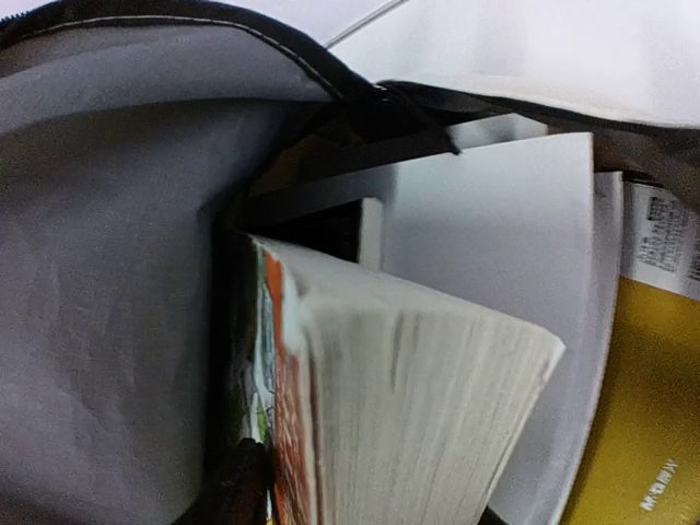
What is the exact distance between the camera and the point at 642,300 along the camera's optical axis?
0.125 meters

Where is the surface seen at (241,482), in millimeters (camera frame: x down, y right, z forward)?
(45, -21, 67)

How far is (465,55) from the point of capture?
0.904ft

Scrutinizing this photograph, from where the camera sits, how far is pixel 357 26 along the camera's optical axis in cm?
48.2

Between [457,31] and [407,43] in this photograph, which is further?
[407,43]

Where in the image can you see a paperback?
(416, 405)

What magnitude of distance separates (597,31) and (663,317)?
0.613ft

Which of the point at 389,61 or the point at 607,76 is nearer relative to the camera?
the point at 607,76

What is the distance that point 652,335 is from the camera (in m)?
0.119

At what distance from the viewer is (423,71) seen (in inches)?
12.55

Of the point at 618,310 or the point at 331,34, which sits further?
the point at 331,34

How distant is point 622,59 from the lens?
16.0 centimetres

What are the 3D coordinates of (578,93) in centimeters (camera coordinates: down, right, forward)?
(-10.6, 14.7, 18.7)

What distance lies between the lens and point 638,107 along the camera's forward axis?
153 millimetres

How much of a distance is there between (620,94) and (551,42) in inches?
2.89

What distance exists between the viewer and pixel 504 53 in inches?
9.48

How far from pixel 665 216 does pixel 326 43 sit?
58.0cm

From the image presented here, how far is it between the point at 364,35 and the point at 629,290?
0.439 meters
